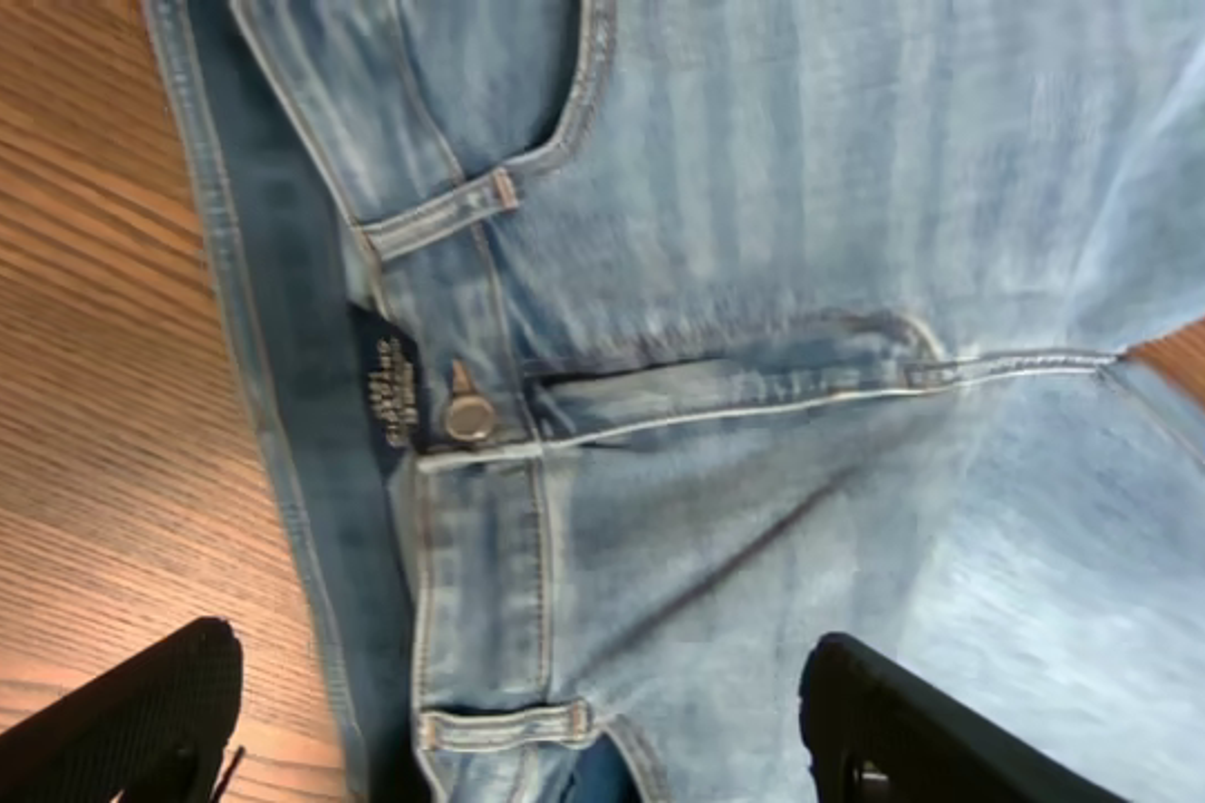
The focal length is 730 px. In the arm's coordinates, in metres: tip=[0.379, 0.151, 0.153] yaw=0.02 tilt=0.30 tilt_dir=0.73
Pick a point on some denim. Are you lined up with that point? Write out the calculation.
Denim: at (788, 237)
Where the gripper would land: (417, 386)
Offset right in the picture: about 0.125 m
Offset up in the picture: about 0.049 m
Picture right, in the arm's axes = (cos(yaw), sin(yaw)) = (cos(0.02), sin(0.02)) = (1.000, 0.020)
Picture up, in the arm's axes = (-sin(yaw), cos(yaw)) = (-0.020, 1.000)
Move = offset right * picture right + offset up * picture up = 0.125 * (1.000, 0.020) + 0.049 * (-0.020, 1.000) = (0.124, 0.052) m
Target = tip + move = (0.379, 0.151) + (0.124, 0.052) = (0.503, 0.203) m
Length of the move = sqrt(0.124^2 + 0.052^2) = 0.134 m
Lined up (within 0.02 m)? 0.134 >= 0.02, so no
